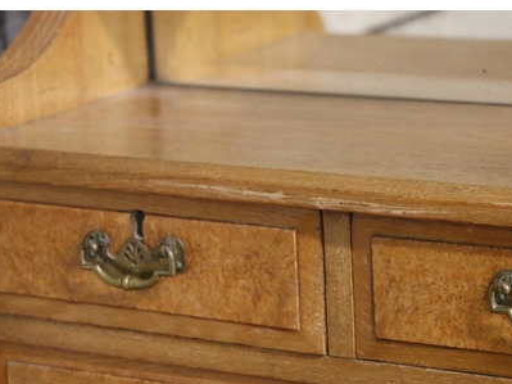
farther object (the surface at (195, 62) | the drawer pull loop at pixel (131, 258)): the surface at (195, 62)
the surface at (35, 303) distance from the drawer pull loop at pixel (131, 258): 0.14 meters
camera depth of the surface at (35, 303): 1.83 meters
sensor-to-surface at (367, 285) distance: 1.67 meters
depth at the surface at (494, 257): 1.61 meters
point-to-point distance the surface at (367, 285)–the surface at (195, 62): 0.52 meters
